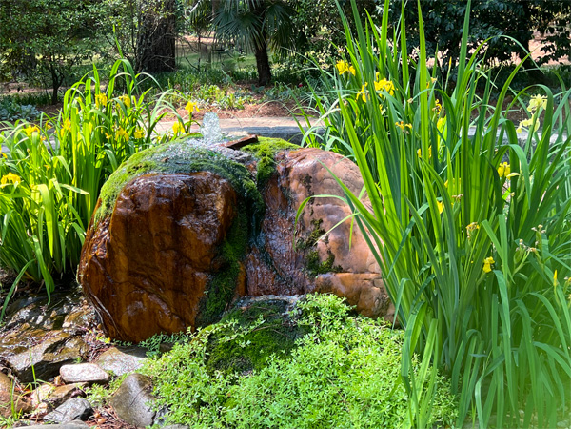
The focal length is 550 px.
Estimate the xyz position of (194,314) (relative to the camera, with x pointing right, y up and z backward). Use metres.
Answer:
(-0.50, -0.55, -3.00)

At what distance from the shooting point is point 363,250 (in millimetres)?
2844

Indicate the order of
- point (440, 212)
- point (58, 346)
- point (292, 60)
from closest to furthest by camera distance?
point (440, 212) < point (58, 346) < point (292, 60)

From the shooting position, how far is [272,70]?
1490 centimetres

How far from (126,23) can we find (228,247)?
1013cm

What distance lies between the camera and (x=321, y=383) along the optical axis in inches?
92.0

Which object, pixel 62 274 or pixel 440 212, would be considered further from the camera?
pixel 62 274

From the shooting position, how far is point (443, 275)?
1.98m

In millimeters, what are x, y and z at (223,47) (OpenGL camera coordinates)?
(-1626, 4356, -14219)

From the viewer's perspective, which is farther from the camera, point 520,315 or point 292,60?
point 292,60

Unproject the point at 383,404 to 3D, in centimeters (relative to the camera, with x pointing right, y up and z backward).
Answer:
(38, -75, -214)

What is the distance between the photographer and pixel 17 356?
3129 mm

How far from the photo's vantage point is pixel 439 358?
7.21 ft

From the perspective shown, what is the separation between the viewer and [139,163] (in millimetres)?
3262

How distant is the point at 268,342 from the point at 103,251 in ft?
3.73

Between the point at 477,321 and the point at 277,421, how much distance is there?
0.89 metres

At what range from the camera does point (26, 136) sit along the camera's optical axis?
3949 millimetres

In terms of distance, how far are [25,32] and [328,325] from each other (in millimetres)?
10450

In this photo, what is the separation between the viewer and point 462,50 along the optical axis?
198 centimetres

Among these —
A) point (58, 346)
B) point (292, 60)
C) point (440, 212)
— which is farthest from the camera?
point (292, 60)

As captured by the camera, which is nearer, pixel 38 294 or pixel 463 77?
pixel 463 77

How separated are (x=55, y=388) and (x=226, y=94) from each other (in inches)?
362

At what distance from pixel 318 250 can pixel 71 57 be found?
37.4 feet
